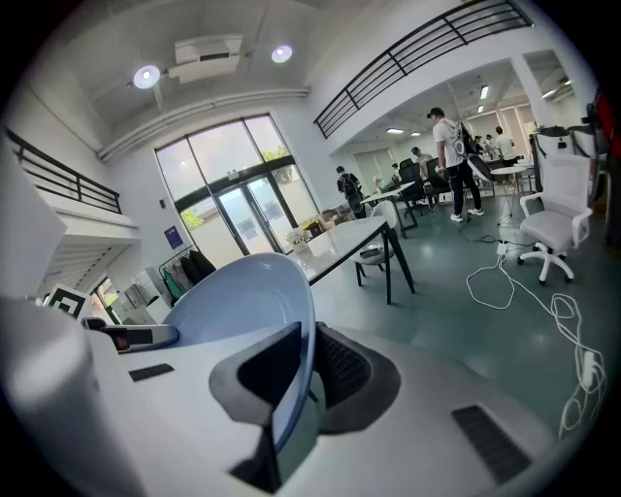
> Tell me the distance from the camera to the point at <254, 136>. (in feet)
11.3 feet.
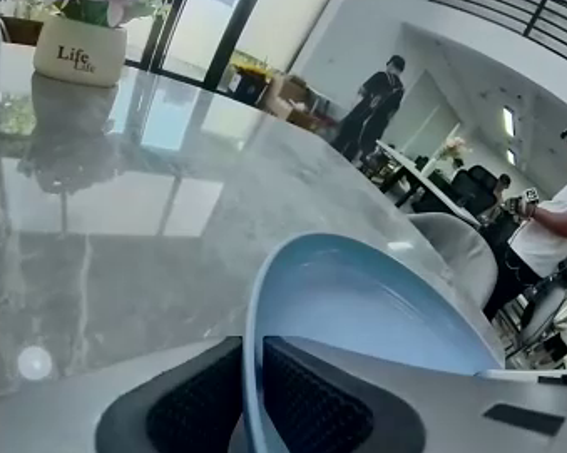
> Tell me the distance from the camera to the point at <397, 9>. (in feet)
9.0 feet.
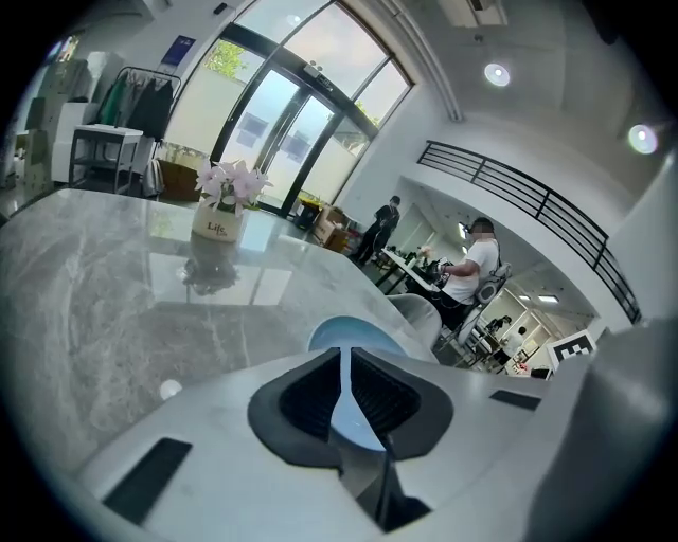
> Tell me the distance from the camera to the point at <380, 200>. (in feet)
12.4 feet.
